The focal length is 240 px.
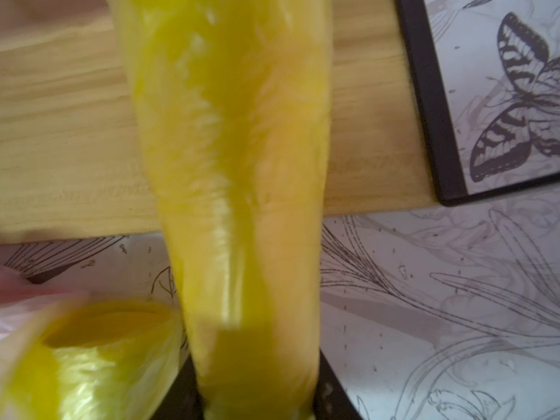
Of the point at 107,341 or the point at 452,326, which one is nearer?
the point at 107,341

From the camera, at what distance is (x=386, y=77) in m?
0.127

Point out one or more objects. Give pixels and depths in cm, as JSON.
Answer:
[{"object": "shelf", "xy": [33, 127], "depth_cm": 12.5}, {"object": "counter", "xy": [470, 291], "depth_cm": 12.3}]

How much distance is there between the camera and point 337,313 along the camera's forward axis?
0.399 ft

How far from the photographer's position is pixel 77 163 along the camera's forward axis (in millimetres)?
121

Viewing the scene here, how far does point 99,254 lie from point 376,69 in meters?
0.177

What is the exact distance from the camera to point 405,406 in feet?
0.381

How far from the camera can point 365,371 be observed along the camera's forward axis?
0.118 m

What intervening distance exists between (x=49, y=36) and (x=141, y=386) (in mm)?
198

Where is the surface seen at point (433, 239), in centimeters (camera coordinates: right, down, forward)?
(7.5, 1.4, 12.6)

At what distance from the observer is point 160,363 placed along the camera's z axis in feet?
0.297

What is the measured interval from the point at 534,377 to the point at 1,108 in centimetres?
31.2

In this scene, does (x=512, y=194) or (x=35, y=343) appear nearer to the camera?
(x=35, y=343)

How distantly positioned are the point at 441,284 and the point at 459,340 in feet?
0.079

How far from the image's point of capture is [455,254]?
0.126m

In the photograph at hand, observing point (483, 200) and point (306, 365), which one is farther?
point (483, 200)

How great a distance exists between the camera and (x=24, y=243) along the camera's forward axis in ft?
0.385

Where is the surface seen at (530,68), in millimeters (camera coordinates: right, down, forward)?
(131, -70, 139)
